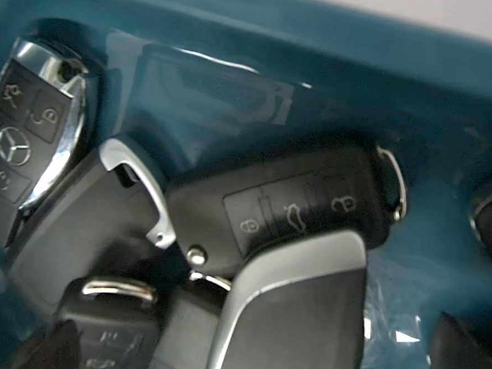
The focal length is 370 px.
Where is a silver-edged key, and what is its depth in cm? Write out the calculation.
Pixel: (286, 343)
Edge pixels: (214, 333), (358, 364)
Apparent size = √((358 - 214)² + (364 - 333)²) = 147 px
Actual size ≈ 3.8 cm
Depth = focal length × actual size / apparent size = 370 × 3.8 / 147 = 9.6 cm
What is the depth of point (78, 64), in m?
0.124
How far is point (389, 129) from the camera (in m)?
0.109
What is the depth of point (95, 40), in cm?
12.6
